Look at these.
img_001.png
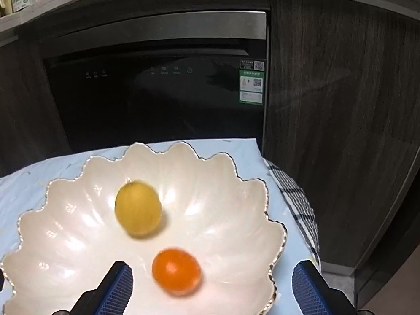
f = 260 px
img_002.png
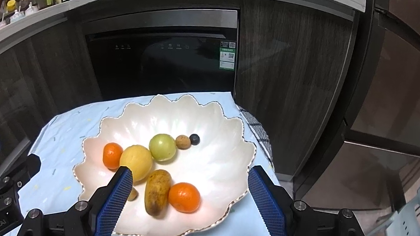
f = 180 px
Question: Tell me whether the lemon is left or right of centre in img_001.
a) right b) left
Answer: b

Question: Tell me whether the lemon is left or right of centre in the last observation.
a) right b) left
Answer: b

